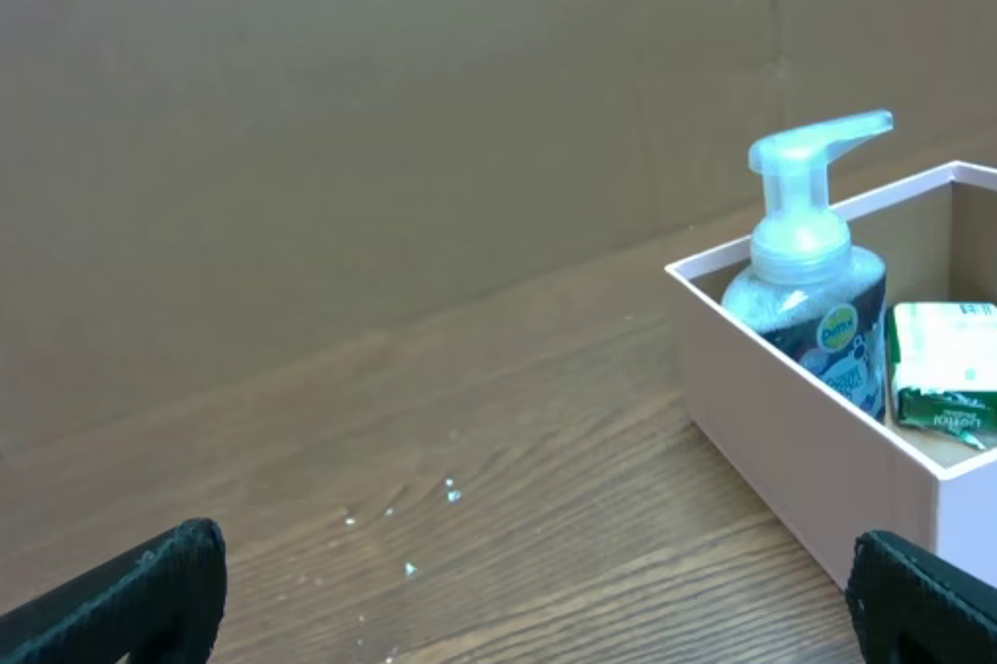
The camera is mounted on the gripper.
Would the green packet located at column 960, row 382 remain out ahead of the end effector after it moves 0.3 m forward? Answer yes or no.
No

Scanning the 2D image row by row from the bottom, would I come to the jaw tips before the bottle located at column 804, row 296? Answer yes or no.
Yes

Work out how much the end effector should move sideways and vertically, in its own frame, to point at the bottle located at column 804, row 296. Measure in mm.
118 mm right, 41 mm down

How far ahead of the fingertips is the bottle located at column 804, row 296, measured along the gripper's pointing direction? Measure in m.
Approx. 0.193 m

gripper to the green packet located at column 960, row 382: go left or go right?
Right

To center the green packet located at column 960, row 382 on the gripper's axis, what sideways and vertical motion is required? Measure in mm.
207 mm right, 90 mm down

